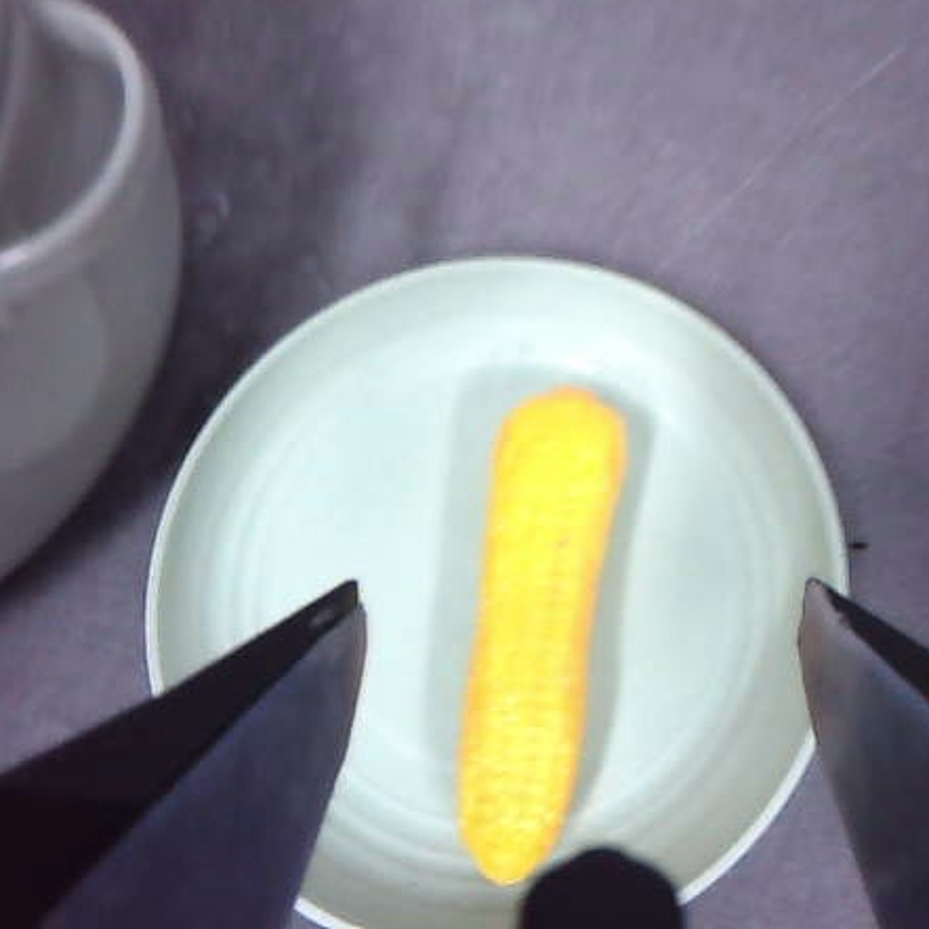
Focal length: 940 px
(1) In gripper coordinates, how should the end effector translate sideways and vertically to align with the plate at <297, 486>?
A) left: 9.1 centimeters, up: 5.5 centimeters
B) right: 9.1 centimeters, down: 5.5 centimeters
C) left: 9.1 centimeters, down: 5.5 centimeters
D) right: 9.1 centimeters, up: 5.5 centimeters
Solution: C
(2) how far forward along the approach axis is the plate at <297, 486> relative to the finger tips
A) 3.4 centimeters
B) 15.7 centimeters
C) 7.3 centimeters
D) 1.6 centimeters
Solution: B
